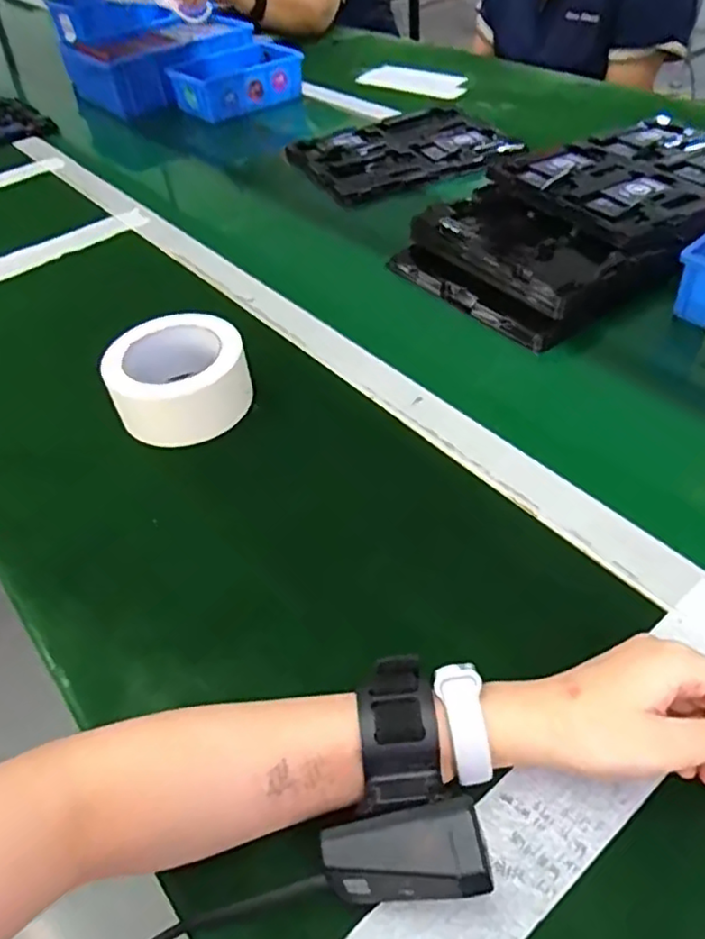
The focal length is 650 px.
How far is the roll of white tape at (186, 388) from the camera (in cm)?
53.0
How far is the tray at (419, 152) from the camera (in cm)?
88.7
